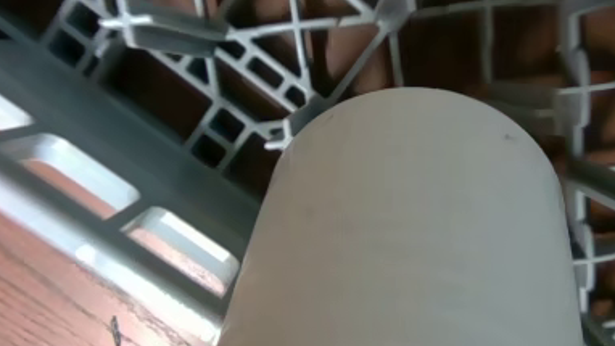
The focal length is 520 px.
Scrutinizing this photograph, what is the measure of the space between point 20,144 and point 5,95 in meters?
0.024

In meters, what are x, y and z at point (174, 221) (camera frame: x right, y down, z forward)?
(-0.043, 0.016, 0.181)

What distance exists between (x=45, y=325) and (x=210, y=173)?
0.394ft

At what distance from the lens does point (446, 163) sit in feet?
0.304

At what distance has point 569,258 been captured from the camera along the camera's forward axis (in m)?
0.094

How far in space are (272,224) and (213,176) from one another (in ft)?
0.425

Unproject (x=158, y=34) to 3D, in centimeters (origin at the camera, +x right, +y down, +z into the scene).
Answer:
(-5.4, -5.1, 20.8)

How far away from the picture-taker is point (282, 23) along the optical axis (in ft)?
0.695

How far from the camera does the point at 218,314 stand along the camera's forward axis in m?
0.153

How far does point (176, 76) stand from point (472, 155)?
0.528 feet

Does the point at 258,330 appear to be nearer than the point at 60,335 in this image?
Yes

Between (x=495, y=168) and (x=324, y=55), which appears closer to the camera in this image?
(x=495, y=168)

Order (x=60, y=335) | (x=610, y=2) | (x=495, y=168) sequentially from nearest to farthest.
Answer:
(x=495, y=168) < (x=610, y=2) < (x=60, y=335)

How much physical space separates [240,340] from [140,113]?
6.48 inches

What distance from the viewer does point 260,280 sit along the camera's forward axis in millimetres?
90

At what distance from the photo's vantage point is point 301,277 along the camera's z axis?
83 millimetres

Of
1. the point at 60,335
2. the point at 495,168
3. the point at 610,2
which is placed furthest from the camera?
the point at 60,335

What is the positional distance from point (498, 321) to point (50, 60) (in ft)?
0.668

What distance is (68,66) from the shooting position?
0.731 feet

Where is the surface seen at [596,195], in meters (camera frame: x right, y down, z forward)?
(0.112, 0.009, 0.188)

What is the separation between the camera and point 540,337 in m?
0.075

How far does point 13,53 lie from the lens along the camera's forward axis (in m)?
0.206
